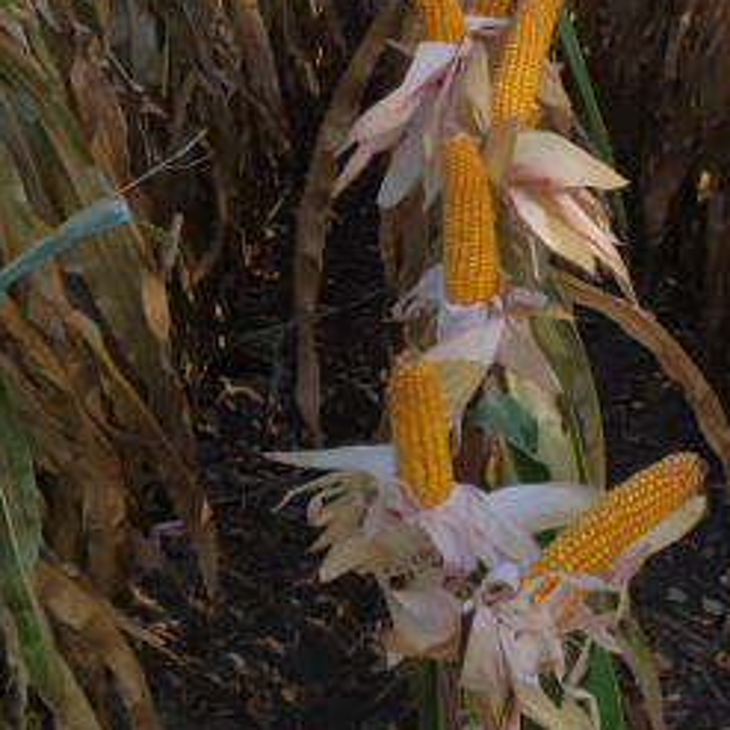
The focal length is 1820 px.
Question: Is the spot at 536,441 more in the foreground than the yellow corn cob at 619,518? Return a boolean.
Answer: false

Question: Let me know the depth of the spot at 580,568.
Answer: approx. 1.44 m

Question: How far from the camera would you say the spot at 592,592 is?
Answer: approx. 1.47 m

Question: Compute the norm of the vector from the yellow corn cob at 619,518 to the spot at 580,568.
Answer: approx. 0.05 m

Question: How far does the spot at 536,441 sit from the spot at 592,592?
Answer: approx. 0.21 m

